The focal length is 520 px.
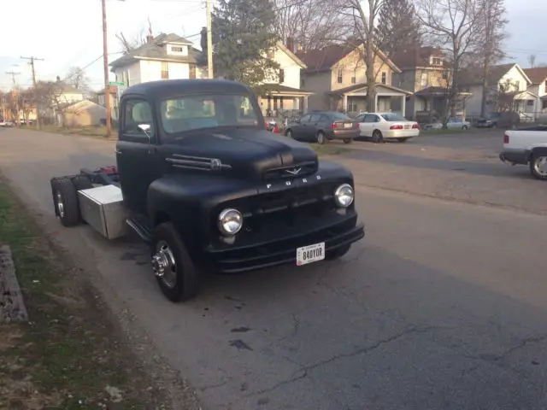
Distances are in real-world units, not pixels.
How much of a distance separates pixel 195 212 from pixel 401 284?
2365 millimetres

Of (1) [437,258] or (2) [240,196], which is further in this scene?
(1) [437,258]

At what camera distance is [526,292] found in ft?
16.9

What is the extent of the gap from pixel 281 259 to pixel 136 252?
121 inches

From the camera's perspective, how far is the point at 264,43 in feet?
142

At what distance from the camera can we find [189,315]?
16.2 ft

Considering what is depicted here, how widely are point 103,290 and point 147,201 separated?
1117 mm

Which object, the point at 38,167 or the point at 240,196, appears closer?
the point at 240,196

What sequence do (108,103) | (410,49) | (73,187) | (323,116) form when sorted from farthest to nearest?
(410,49)
(108,103)
(323,116)
(73,187)

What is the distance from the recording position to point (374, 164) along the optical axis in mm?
16578

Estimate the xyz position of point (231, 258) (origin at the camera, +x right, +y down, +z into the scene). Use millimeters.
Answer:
(-383, 484, 4680)

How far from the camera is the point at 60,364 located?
3846 millimetres

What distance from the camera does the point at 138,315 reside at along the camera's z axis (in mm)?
5004

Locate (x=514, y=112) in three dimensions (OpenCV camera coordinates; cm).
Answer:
(2554, -981, 5466)

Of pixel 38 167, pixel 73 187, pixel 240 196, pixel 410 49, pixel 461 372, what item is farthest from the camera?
pixel 410 49

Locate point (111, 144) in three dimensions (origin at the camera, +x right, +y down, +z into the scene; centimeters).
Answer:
(-890, -331, 2841)

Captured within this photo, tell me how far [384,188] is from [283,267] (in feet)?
21.8

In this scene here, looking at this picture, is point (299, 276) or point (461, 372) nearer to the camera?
point (461, 372)

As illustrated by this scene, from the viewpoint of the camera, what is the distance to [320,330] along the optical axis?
449 centimetres

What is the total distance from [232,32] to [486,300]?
41.8m

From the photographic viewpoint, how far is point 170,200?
196 inches

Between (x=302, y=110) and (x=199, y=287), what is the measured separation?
4831cm

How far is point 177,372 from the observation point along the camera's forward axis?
12.7ft
